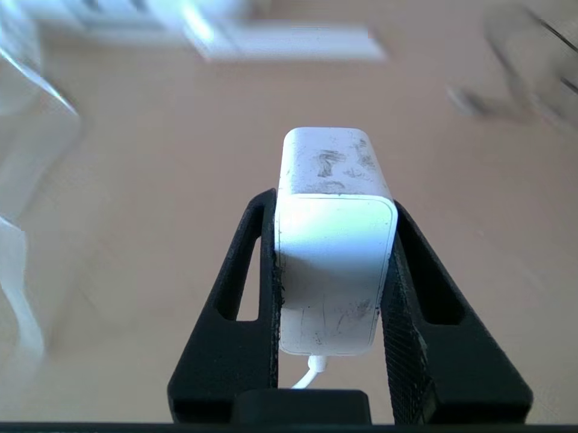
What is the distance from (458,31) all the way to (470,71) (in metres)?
0.050

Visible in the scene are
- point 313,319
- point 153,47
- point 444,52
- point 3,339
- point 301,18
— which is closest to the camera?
point 313,319

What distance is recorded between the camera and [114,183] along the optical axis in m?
0.268

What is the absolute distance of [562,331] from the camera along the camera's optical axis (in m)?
0.393

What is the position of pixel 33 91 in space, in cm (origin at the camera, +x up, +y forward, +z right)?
(8.4, 26.2, -17.2)

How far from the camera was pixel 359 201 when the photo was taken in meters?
0.094

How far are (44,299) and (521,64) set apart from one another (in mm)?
547

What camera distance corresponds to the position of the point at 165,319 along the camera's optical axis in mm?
261

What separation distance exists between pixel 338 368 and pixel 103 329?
0.545 ft

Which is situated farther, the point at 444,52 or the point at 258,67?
the point at 444,52

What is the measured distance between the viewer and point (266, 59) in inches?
13.16

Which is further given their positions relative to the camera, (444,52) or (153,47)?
(444,52)

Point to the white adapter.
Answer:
(335, 240)

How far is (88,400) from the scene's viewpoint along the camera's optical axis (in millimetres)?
235

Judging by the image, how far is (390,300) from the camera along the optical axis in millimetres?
100

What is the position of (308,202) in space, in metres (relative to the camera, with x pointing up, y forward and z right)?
(0.003, 0.094, 0.005)

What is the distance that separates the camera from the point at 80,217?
10.08 inches

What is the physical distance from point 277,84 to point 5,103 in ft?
0.640
